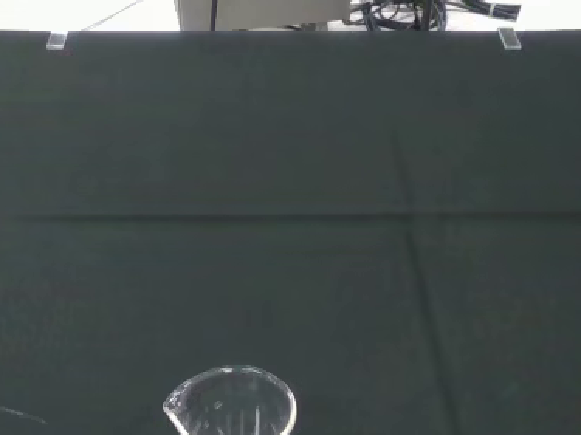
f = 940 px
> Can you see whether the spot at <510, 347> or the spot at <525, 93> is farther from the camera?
It's the spot at <525, 93>.
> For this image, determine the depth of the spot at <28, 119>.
Estimated at 912 mm.
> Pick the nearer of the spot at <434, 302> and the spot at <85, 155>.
That would be the spot at <434, 302>.
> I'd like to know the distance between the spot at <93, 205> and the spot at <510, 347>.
About 366 mm.
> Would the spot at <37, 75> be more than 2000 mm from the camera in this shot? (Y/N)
N
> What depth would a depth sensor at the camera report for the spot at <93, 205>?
Its depth is about 812 mm.
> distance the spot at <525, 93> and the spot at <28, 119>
Roughly 496 mm in a straight line.
